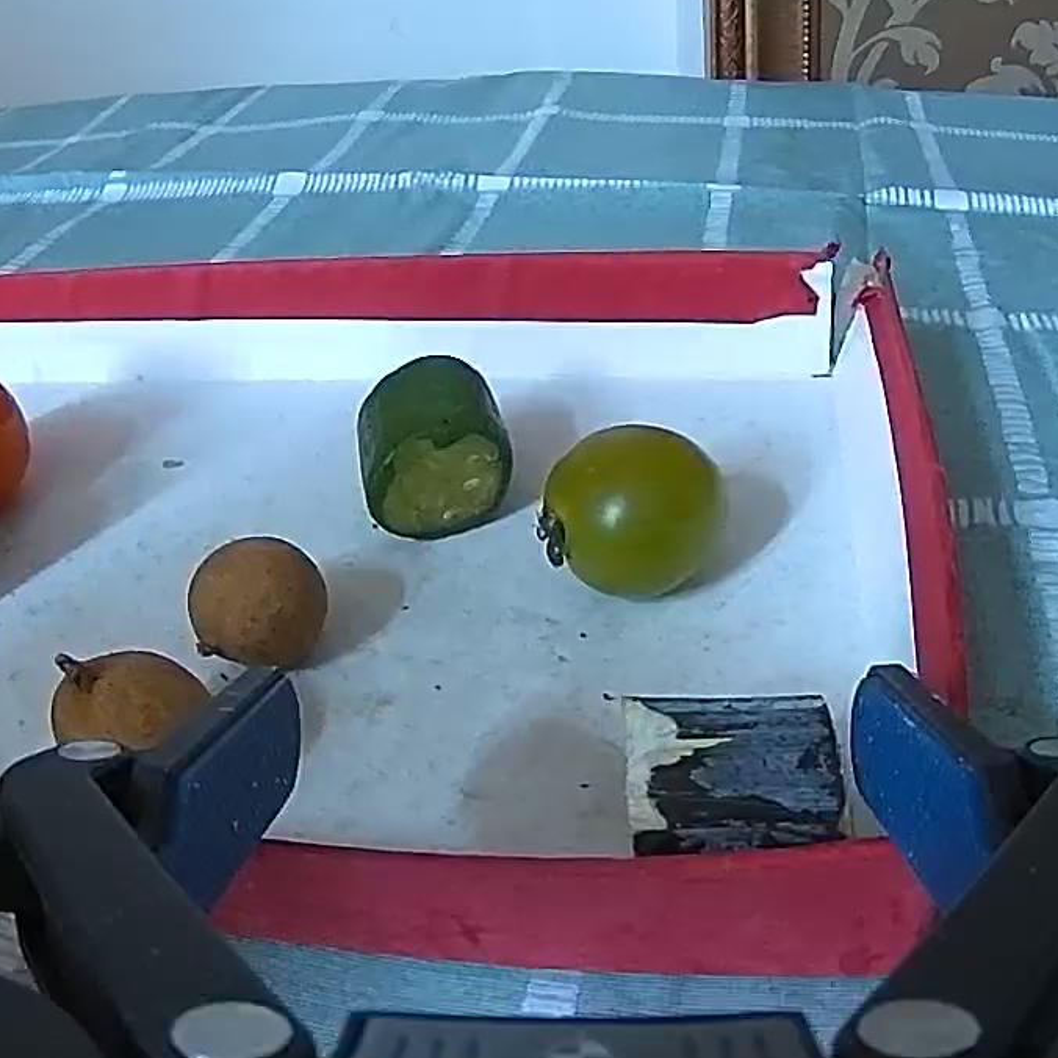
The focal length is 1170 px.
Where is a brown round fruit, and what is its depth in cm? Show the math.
Location: (254, 598)
Edges: (191, 583), (324, 616)
Size in pixels = √((324 - 191)² + (616 - 583)²) = 137 px
Physical size ≈ 2.7 cm
Distance from the camera = focal length × physical size / size in pixels = 1170 × 2.7 / 137 = 23.1 cm
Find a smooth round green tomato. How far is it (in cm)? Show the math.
Location: (636, 506)
Edges: (544, 488), (719, 532)
Size in pixels = √((719 - 544)² + (532 - 488)²) = 180 px
Physical size ≈ 3.6 cm
Distance from the camera = focal length × physical size / size in pixels = 1170 × 3.6 / 180 = 23.4 cm
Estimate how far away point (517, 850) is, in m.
0.18
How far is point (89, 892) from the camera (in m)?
0.07
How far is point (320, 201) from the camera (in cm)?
47.0
